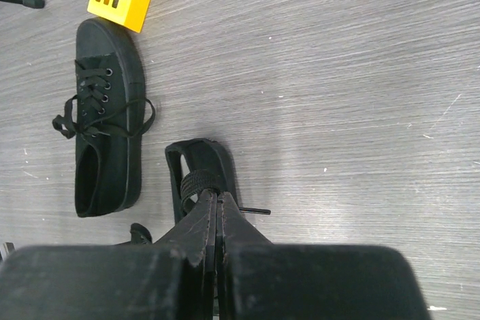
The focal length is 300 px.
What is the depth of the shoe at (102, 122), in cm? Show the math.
Real span ~ 24.2 cm
Opposite edges: (84, 217), (122, 27)
Span in pixels = sqrt((122 - 84)**2 + (217 - 27)**2) = 194 px
Distance = focal length * real span / span in pixels = 300 * 24.2 / 194 = 37.4 cm
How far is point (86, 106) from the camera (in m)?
0.369
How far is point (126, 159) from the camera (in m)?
0.374
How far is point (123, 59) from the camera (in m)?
0.358
